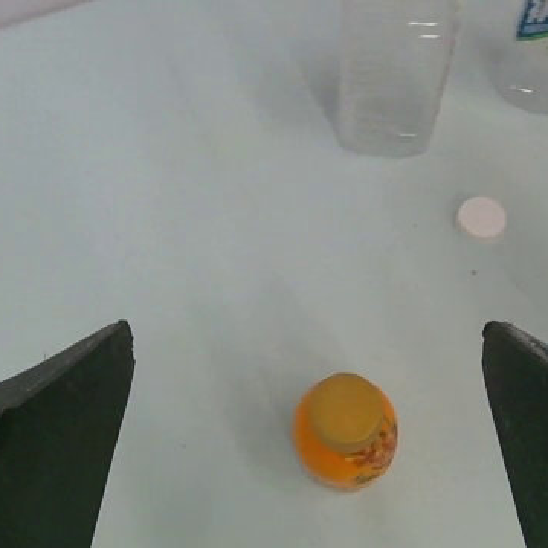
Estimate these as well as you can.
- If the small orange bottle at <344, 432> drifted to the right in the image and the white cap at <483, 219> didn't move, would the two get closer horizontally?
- yes
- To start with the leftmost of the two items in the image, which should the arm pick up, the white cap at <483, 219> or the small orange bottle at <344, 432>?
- the small orange bottle
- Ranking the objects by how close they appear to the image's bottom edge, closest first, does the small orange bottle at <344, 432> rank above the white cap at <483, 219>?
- yes
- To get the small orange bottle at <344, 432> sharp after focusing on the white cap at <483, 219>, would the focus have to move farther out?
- no
